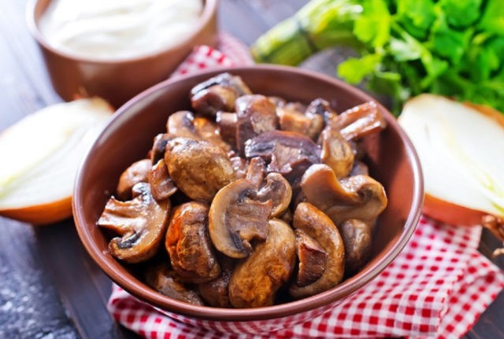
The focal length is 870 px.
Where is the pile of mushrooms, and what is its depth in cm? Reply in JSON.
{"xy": [249, 198], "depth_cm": 36.7}
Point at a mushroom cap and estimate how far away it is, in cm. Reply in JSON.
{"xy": [326, 243], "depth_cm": 36.3}
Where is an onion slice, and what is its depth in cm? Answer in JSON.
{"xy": [458, 157], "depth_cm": 46.0}
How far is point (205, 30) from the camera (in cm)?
51.1
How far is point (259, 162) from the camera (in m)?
0.380
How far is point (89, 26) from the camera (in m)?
0.514
